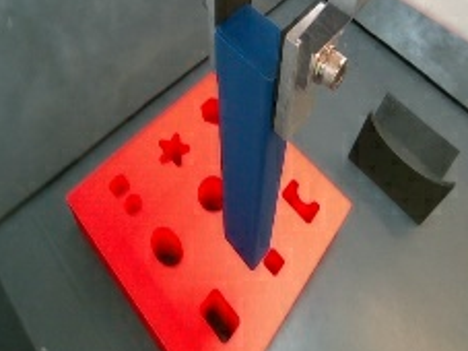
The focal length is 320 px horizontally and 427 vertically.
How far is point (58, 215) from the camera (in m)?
0.382
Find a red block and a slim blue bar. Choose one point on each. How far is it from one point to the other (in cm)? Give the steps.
Red block: pixel (153, 211), depth ≈ 34.6 cm
Slim blue bar: pixel (248, 44), depth ≈ 13.1 cm
Difference across the image ≈ 12.4 cm
Depth difference = 34.6 - 13.1 = 21.5 cm
Total distance = sqrt(difference across the image^2 + depth difference^2) = sqrt(12.4^2 + 21.5^2) = 24.8 cm
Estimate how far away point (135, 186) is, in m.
0.356
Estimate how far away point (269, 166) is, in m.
0.162
